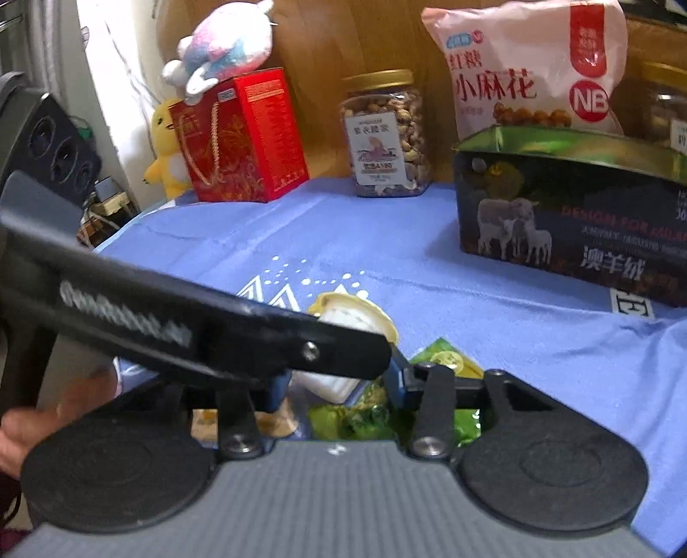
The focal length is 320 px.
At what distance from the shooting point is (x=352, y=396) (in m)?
0.15

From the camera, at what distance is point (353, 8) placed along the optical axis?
32.1 cm

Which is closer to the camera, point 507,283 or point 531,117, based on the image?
point 507,283

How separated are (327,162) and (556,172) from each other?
15.60 inches

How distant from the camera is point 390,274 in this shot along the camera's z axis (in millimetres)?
226

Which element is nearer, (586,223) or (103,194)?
(586,223)

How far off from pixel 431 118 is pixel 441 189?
100 millimetres

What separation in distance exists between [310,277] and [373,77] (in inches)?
9.16

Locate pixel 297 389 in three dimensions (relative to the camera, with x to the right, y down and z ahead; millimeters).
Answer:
(-20, 59, 157)

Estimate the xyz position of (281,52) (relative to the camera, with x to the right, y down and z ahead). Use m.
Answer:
(-0.086, -0.359, 0.418)

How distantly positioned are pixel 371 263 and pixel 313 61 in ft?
1.18

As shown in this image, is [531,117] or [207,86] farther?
[207,86]

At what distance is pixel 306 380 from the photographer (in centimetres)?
14.2

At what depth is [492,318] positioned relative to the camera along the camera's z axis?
165mm

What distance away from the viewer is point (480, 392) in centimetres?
8.2

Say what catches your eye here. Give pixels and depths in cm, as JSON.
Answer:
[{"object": "red gift box", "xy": [241, 138], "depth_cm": 40.5}, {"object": "biscuit packet", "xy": [266, 423], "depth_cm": 14.2}, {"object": "green snack packet", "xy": [369, 419], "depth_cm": 12.5}]

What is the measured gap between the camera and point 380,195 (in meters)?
0.38

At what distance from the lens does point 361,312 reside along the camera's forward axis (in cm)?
14.6
